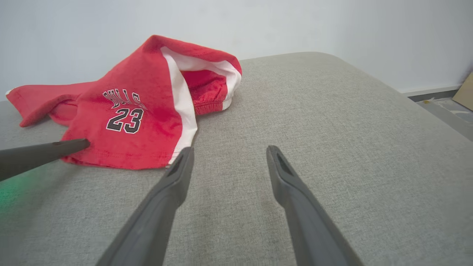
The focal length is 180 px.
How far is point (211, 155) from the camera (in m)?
0.192
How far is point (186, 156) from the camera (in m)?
0.100
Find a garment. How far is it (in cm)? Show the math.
Location: (132, 110)
Opposite edges: (62, 137), (240, 69)
Span in pixels = sqrt((240 - 62)**2 + (137 - 69)**2) = 191 px
Physical span ~ 22.4 cm
Depth = focal length * physical span / span in pixels = 180 * 22.4 / 191 = 21.1 cm
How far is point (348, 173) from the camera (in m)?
0.170
